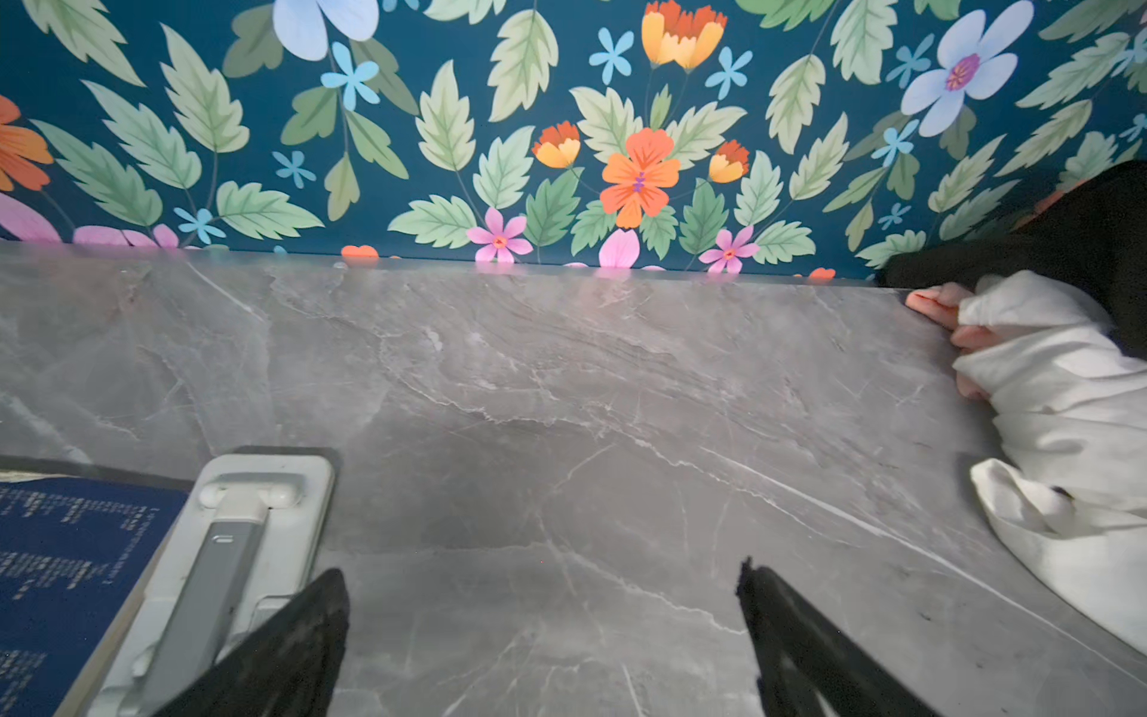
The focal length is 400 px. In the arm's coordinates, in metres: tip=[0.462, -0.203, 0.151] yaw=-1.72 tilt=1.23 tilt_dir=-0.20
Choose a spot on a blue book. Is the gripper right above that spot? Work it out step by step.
Blue book: pixel (81, 531)
Going straight down, the gripper lands at: (506, 685)
Offset right in the picture ~ -0.208 m
Offset up in the picture ~ 0.054 m
Picture right, in the arm's axes = (cos(yaw), sin(yaw)) = (cos(-1.72), sin(-1.72)) = (-0.149, -0.989)
Picture up, in the arm's axes = (-sin(yaw), cos(yaw)) = (0.989, -0.149)
Move = offset right * picture right + offset up * picture up = -0.208 * (-0.149, -0.989) + 0.054 * (0.989, -0.149) = (0.084, 0.198) m
New position = tip + move = (0.462, -0.203) + (0.084, 0.198) = (0.546, -0.005) m
Distance to move = sqrt(0.084**2 + 0.198**2) = 0.215 m
Lined up (within 0.02 m)? 0.215 >= 0.02, so no
